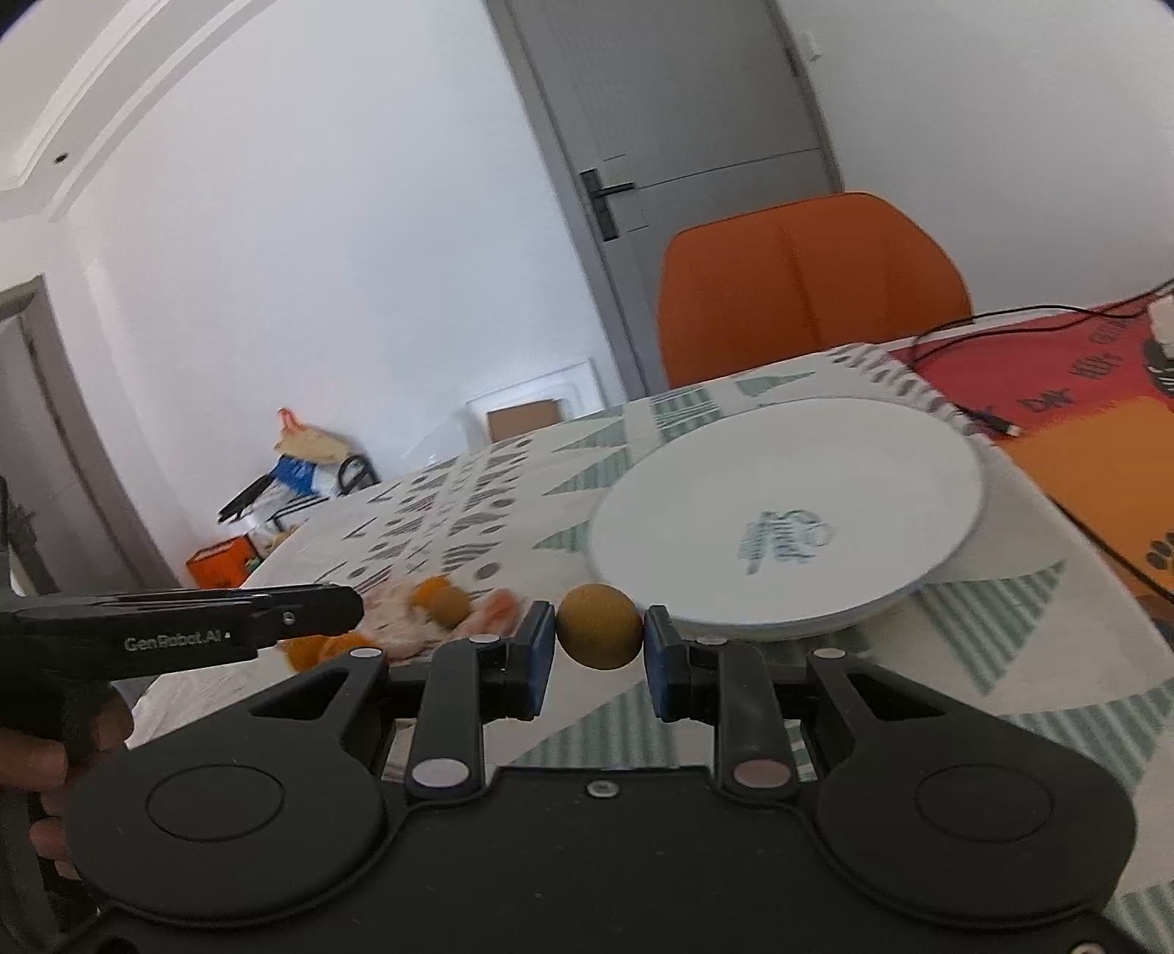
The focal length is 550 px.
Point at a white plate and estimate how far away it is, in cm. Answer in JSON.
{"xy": [789, 521], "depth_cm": 29.1}
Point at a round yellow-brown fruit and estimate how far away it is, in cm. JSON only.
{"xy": [596, 624], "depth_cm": 12.7}
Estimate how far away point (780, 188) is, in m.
1.46
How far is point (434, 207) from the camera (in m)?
1.55
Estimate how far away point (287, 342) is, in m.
1.77
